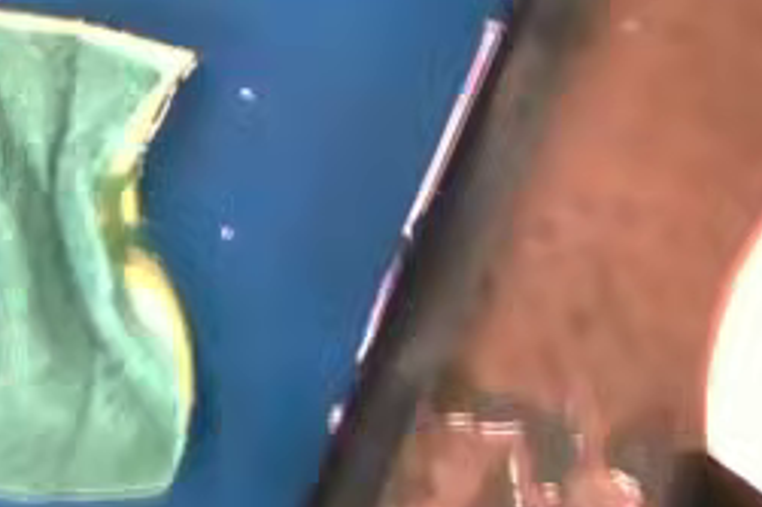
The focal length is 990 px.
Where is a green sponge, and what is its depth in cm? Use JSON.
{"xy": [25, 98], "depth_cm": 22.5}
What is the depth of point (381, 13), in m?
0.267
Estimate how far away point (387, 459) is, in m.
0.247
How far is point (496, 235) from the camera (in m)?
0.280
